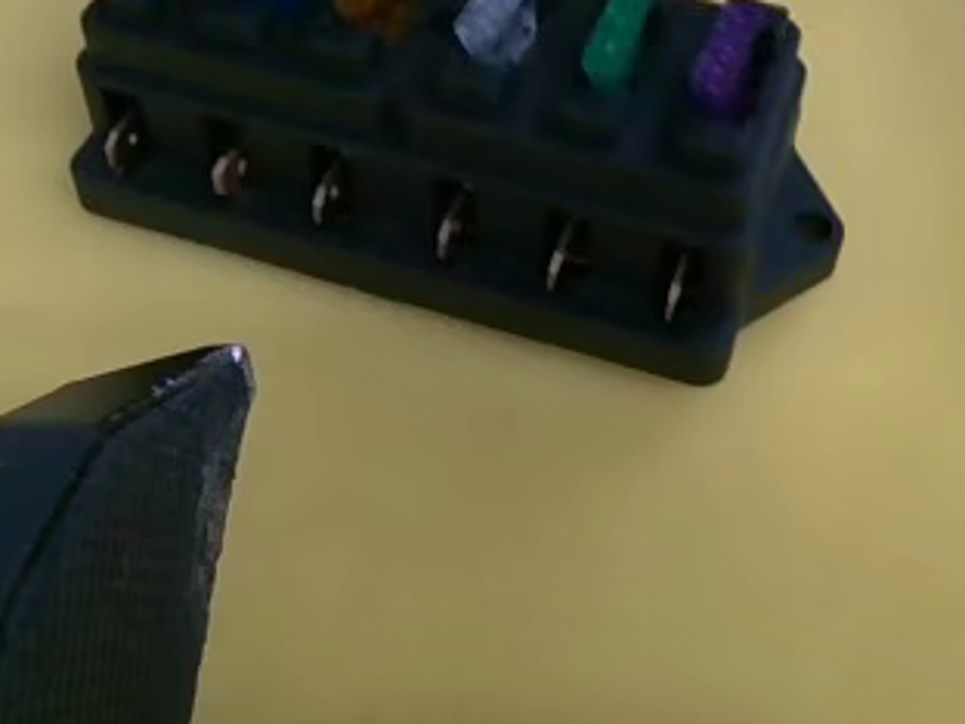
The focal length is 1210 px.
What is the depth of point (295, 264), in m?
0.173
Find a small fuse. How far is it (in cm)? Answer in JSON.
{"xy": [496, 29], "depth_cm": 15.4}
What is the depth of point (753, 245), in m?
0.155
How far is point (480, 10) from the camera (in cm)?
15.4
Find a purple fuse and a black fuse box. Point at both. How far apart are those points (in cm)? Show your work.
Purple fuse: at (722, 69), depth ≈ 15.3 cm
Black fuse box: at (626, 224), depth ≈ 15.4 cm
Gap in the image plane ≈ 2.3 cm
Depth gap = 15.4 − 15.3 = 0.1 cm
Distance = √(gap in the image plane² + depth gap²) = √(2.3² + 0.1²) = 2.3 cm
